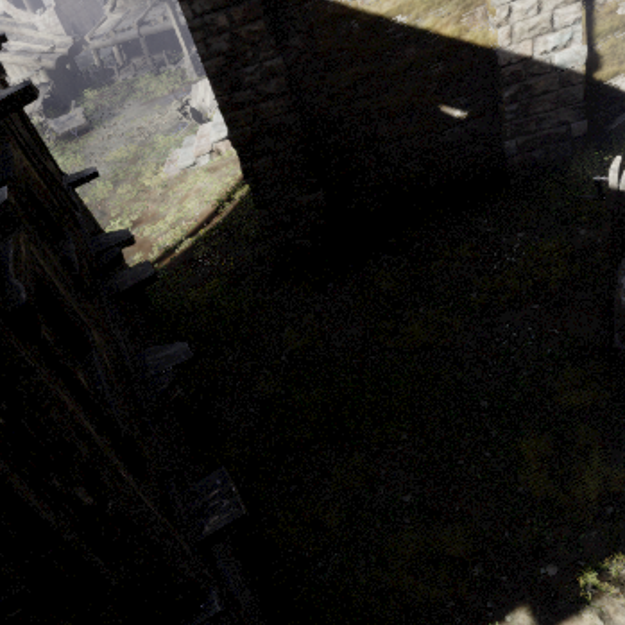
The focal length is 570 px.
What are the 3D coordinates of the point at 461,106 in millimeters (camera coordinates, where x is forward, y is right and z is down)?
(10562, 2583, -3762)

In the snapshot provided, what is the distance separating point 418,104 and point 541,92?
2.01 m

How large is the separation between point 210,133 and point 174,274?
7340 millimetres

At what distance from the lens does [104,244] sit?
784 centimetres

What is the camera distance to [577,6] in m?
9.32

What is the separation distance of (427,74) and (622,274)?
5.25 m

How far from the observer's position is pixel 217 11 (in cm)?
898

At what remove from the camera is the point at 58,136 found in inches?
1060

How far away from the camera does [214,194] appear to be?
17617mm

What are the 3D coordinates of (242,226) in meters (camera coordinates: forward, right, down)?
(15.32, -1.99, -2.40)

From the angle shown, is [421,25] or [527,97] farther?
[527,97]

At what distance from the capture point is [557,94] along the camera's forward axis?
10210 millimetres

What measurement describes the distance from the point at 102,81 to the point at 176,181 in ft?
63.9

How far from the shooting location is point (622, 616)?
508 cm

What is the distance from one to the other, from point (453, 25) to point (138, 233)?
38.7 ft

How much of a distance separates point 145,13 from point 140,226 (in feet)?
64.5

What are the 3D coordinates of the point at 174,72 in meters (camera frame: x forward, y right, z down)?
(30.90, -7.94, -13.71)

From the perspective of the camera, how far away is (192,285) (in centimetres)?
1385

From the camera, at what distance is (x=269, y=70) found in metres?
9.62
